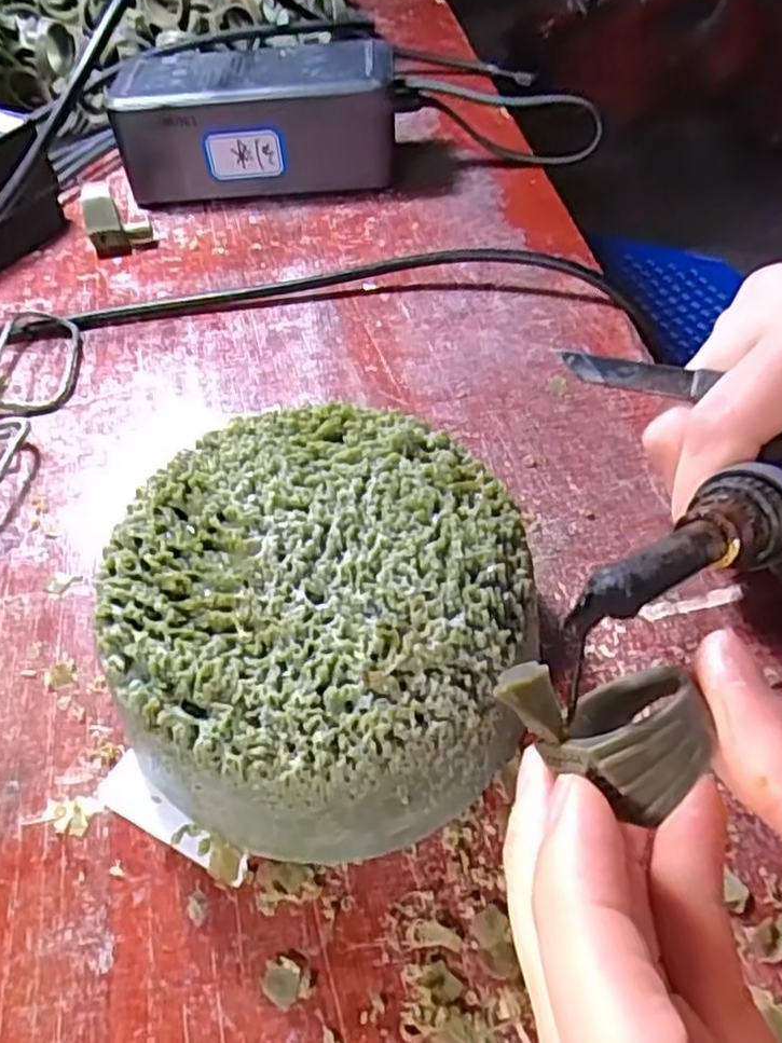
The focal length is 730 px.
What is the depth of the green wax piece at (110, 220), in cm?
33.3
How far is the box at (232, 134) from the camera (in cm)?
34.8
